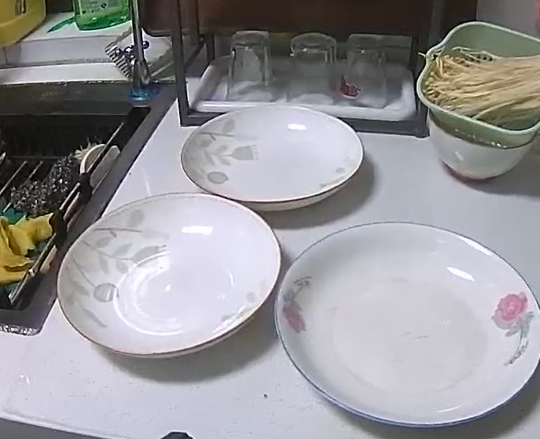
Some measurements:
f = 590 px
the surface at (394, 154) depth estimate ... 0.646 m
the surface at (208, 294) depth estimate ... 0.483 m
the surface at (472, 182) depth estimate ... 0.604 m
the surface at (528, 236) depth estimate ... 0.533 m
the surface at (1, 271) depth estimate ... 0.621 m
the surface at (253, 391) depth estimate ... 0.409 m
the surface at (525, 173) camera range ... 0.617 m
